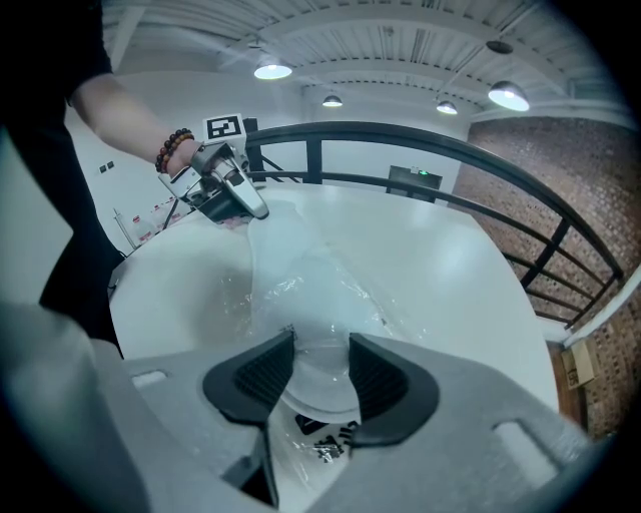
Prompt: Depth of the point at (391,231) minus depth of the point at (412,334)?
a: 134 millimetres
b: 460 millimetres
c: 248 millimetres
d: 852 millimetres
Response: a

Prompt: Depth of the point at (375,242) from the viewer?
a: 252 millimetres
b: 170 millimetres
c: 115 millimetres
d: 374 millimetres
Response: a

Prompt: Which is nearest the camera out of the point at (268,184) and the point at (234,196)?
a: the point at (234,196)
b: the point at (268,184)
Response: a

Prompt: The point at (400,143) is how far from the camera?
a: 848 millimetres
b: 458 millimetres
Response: b

